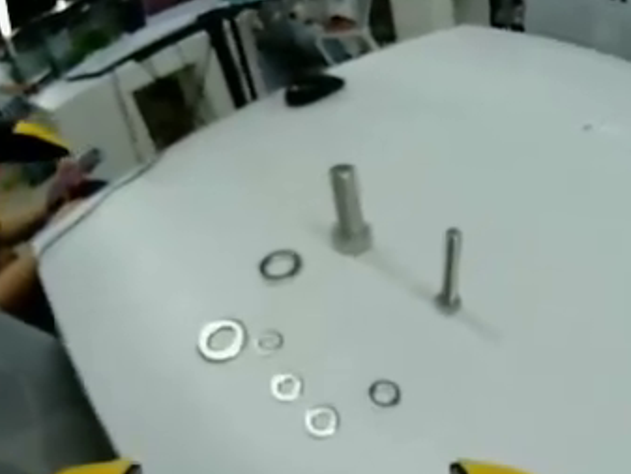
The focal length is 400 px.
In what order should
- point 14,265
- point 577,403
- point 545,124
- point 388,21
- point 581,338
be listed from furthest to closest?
point 388,21
point 14,265
point 545,124
point 581,338
point 577,403

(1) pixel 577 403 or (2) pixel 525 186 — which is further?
(2) pixel 525 186

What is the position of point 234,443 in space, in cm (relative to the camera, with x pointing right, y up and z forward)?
(-4.4, -11.6, 19.9)

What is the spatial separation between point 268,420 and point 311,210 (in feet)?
0.663

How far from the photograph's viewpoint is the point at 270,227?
1.159ft

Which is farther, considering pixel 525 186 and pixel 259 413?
pixel 525 186

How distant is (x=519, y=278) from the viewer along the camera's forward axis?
0.257 metres

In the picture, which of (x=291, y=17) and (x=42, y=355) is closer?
(x=42, y=355)

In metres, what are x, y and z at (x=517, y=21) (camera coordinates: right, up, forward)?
(1.899, 2.058, 2.969)

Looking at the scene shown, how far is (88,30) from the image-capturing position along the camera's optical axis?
3541mm

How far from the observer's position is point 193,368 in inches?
9.70

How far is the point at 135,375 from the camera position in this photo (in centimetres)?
24.8

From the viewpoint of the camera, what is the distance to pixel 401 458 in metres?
0.178

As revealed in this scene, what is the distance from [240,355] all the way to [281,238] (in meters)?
0.119

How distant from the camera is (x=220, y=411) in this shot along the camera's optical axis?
0.217 m

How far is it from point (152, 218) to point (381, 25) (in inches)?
127.59

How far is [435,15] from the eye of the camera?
273.5 cm

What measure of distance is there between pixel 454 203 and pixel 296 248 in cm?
14.3

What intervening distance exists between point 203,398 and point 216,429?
25mm

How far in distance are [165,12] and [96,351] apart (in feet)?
2.417

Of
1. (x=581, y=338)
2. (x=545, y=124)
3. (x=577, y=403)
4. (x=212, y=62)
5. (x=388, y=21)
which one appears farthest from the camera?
(x=388, y=21)

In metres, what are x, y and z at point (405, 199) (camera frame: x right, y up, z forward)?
(0.081, 0.035, 0.352)

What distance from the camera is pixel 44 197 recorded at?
2.127 ft
